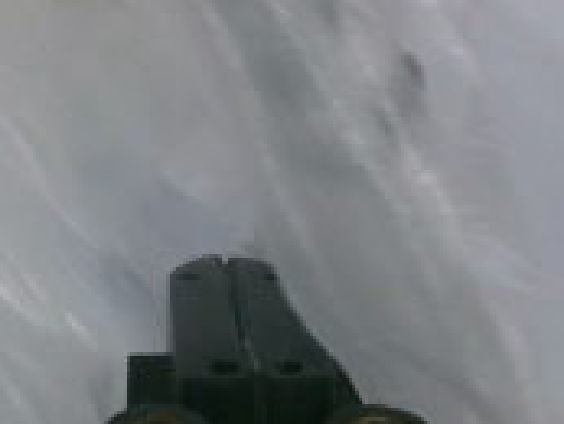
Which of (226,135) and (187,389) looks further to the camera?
(226,135)

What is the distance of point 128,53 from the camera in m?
0.15

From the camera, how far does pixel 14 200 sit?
0.14 metres

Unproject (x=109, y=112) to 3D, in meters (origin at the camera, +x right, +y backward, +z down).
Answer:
(-0.036, -0.145, -0.021)

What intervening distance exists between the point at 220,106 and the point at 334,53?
0.081 feet

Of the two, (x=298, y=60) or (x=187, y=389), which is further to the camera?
(x=298, y=60)

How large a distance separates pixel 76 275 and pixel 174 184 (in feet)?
0.09

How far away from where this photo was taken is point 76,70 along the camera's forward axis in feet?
0.48

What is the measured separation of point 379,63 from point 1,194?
8.0cm

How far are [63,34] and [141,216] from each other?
0.04 metres

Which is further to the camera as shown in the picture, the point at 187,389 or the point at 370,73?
the point at 370,73

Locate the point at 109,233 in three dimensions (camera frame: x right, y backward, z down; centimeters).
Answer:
(-3.5, -13.9, 0.4)

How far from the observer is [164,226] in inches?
5.48

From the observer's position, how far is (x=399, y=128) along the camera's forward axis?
145mm

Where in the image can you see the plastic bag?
(11,161)

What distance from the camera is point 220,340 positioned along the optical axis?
87mm

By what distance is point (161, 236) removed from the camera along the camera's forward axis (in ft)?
0.46

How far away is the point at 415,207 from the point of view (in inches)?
5.58
